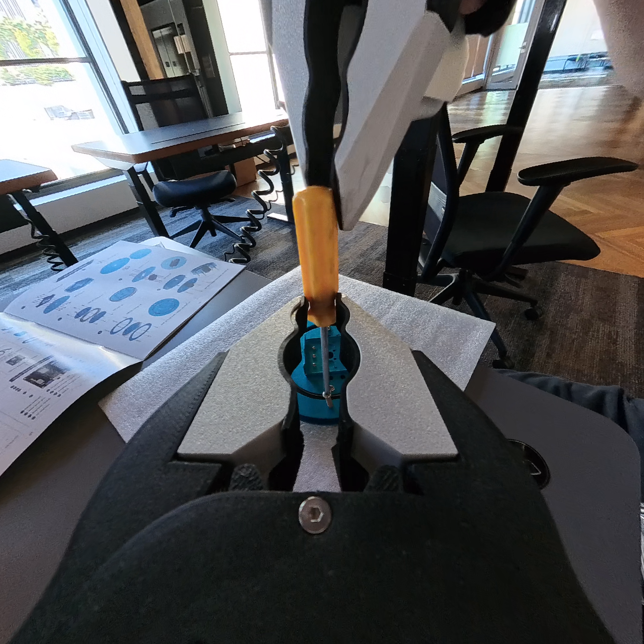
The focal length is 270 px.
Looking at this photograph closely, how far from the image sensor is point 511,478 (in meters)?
0.059

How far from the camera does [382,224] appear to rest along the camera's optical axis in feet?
7.129

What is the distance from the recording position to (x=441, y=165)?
2.671ft

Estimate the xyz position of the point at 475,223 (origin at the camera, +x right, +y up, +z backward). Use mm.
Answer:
(583, 378, -1040)

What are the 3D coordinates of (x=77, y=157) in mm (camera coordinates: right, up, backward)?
(-2278, 1537, -2583)

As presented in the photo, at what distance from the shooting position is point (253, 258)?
6.325ft

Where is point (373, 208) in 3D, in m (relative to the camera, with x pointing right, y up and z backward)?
(0.460, 1.015, -2.442)

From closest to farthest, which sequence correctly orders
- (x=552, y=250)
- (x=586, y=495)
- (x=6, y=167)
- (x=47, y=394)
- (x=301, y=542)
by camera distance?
1. (x=301, y=542)
2. (x=586, y=495)
3. (x=47, y=394)
4. (x=552, y=250)
5. (x=6, y=167)

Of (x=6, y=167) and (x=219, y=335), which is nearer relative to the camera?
(x=219, y=335)

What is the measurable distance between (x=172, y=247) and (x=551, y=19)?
4.903ft

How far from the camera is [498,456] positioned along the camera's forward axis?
0.063 meters

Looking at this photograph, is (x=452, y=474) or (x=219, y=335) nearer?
(x=452, y=474)

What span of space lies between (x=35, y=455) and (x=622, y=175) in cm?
396.1

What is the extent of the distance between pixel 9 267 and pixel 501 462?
3.291 metres

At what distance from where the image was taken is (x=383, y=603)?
4.0 centimetres

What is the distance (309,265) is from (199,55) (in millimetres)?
3790

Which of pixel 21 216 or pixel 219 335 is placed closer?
pixel 219 335

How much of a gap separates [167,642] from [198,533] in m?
0.012

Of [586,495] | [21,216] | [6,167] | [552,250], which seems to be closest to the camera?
[586,495]

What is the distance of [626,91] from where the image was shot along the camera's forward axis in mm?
4232

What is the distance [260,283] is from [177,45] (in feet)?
10.557

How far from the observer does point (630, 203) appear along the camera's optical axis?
2.058 metres

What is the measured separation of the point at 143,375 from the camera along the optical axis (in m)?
0.289
